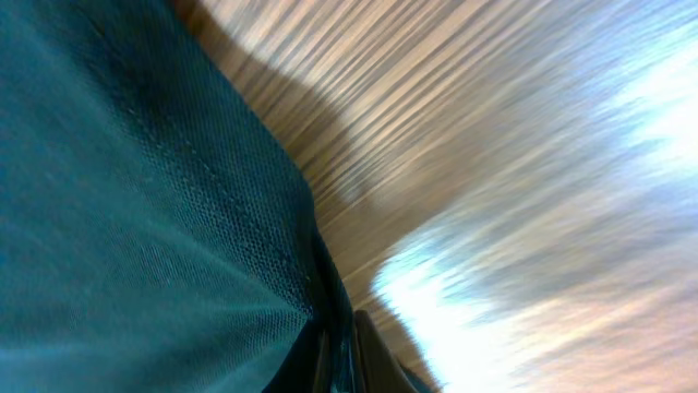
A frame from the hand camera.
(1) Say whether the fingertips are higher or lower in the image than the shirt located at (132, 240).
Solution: Lower
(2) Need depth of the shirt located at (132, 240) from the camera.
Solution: 10.0 centimetres
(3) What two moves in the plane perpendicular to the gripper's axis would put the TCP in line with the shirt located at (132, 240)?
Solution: Left by 6.1 centimetres / up by 1.8 centimetres
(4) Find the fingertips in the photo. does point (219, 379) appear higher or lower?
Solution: Lower
